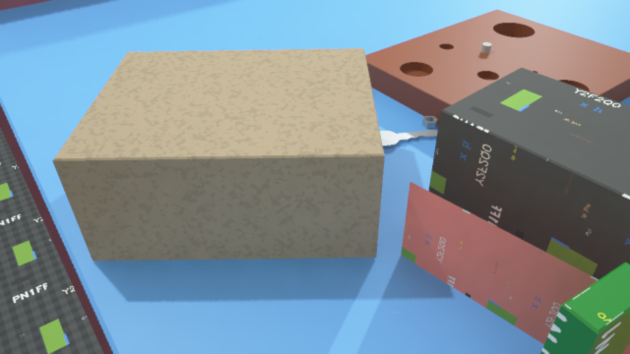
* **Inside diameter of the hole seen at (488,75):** 1.6 centimeters
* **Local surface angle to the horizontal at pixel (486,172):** 90 deg
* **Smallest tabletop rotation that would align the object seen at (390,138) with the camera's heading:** 80 deg
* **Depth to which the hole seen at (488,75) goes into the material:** 0.6 centimeters
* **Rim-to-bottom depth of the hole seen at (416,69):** 0.7 centimeters
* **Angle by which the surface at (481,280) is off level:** 90 deg
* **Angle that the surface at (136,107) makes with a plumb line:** 90 deg
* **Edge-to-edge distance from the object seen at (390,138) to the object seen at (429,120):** 0.5 centimeters
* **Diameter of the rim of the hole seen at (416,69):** 2.6 centimeters
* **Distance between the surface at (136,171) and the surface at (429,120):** 22.0 centimeters
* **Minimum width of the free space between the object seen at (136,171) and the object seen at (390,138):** 0.7 centimeters
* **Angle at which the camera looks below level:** 38 deg
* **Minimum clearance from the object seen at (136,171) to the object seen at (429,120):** 4.8 centimeters
